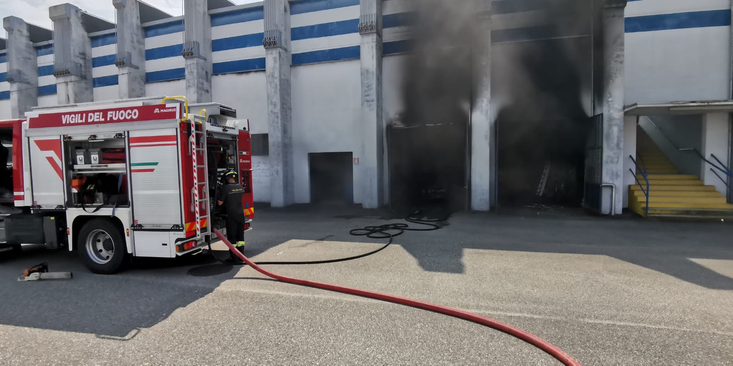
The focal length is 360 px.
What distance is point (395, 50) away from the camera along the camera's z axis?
541 inches

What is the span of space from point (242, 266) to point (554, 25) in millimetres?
12390

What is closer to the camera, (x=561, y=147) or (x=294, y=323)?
(x=294, y=323)

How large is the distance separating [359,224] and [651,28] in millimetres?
11441

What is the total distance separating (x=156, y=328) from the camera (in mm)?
3801

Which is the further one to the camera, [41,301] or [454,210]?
[454,210]

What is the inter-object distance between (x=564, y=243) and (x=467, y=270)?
324 centimetres

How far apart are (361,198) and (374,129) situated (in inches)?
111

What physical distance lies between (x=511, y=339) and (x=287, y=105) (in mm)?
13042

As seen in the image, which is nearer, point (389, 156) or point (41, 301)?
point (41, 301)

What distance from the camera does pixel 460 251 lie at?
6.95m

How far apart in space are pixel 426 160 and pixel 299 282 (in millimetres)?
10481

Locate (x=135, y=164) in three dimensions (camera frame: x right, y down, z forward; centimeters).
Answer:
(-353, -28, 552)

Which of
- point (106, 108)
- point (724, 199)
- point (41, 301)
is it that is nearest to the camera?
point (41, 301)

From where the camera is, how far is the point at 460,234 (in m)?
8.59

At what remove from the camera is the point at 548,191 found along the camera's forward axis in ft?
48.8

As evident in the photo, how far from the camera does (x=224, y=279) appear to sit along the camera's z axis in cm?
539

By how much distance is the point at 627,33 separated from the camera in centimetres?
1191

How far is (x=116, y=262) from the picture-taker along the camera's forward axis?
5641 millimetres

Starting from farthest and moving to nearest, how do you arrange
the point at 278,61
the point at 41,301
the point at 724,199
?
the point at 278,61 → the point at 724,199 → the point at 41,301

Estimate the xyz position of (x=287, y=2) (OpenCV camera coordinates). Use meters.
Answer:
(-3.21, -7.30, 14.59)

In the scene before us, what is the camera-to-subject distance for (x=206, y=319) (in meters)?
3.99

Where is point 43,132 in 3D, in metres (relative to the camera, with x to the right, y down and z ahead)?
(-5.27, -0.82, 5.88)
